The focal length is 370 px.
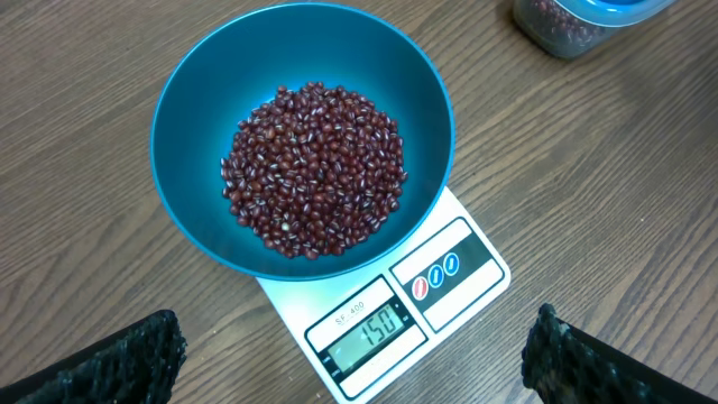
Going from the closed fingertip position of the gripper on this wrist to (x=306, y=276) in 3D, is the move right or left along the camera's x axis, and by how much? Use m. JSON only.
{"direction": "left", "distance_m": 0.026}

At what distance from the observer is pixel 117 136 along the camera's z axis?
31.2cm

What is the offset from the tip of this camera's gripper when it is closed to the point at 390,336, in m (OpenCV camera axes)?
(0.022, 0.059, 0.157)

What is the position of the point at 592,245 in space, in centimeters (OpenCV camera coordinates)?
(18.5, 3.4, 28.8)

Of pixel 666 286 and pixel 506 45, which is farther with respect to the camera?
pixel 506 45

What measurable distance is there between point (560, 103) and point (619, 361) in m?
0.311

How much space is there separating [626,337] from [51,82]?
526 mm

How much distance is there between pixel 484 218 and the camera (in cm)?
29.4

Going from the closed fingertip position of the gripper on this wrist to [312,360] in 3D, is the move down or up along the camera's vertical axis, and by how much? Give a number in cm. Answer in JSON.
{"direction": "down", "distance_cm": 7.3}

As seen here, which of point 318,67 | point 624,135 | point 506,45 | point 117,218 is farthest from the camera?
point 506,45

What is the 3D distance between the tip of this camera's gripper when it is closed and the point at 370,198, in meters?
0.152

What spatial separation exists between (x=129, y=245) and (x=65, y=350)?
0.084 m

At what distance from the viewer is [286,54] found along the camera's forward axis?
251 millimetres

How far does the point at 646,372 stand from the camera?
2.53 inches

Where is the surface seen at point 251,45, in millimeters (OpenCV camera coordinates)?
(-70, -102, 235)

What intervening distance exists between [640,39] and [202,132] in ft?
1.313

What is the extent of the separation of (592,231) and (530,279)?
68 mm

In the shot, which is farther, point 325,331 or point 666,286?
point 666,286

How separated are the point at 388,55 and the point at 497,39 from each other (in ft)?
0.546

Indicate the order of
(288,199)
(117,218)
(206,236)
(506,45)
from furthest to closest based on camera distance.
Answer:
(506,45) → (117,218) → (288,199) → (206,236)

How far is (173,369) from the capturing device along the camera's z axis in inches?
3.61

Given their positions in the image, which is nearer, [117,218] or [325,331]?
[325,331]

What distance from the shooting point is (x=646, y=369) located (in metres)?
0.065

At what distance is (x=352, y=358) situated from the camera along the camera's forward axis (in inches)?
9.76

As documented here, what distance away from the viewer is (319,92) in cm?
26.3

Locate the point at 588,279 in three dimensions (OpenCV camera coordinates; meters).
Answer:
(0.177, 0.060, 0.280)

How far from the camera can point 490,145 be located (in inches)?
12.27
